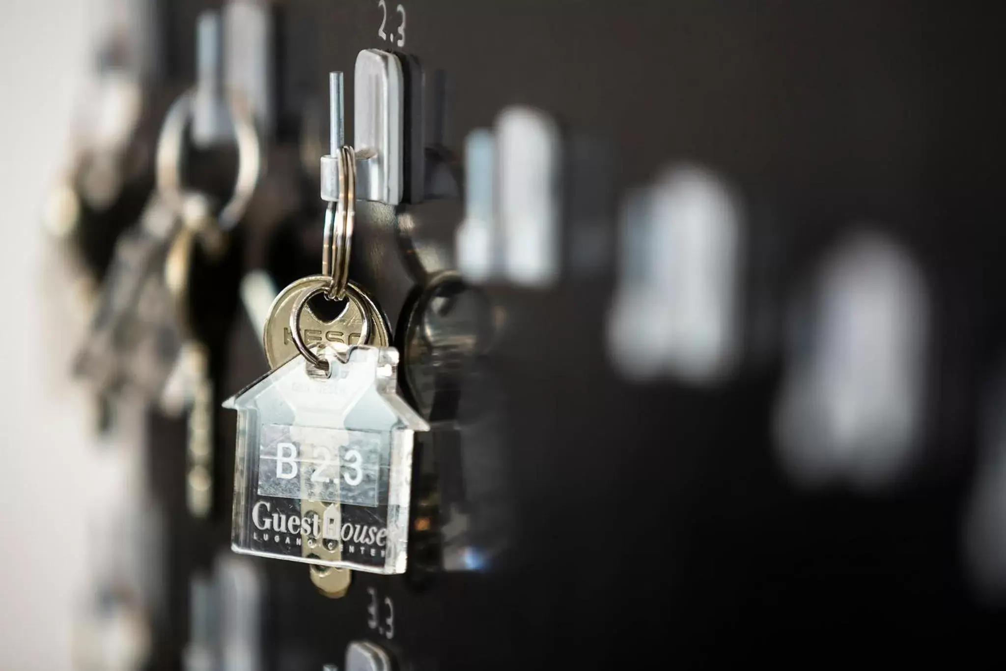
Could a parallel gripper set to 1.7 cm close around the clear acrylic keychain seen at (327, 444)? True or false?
false
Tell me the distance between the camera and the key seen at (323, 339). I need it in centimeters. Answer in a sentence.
The key seen at (323, 339) sits 28.2 cm from the camera.
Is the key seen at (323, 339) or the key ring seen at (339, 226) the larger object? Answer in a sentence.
Measured along its longest side, the larger of the key ring seen at (339, 226) and the key seen at (323, 339) is the key.
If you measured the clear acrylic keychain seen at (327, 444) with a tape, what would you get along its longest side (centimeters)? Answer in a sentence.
The longest measurement of the clear acrylic keychain seen at (327, 444) is around 7.2 cm.
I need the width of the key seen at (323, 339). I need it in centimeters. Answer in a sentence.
From the image, the width of the key seen at (323, 339) is estimated at 2.1 cm.
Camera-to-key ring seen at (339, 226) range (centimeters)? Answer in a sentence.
The range from the camera to the key ring seen at (339, 226) is 27.5 cm.
